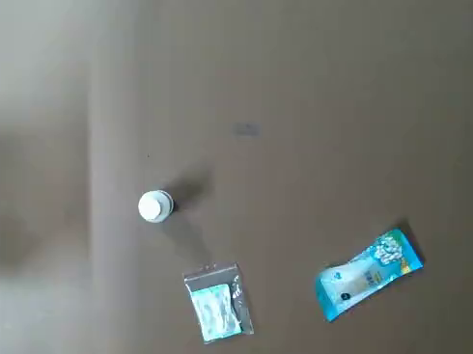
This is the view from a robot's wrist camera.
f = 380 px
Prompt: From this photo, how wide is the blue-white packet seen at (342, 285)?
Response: 2.5 inches

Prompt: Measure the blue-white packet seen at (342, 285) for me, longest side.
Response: 6.6 inches

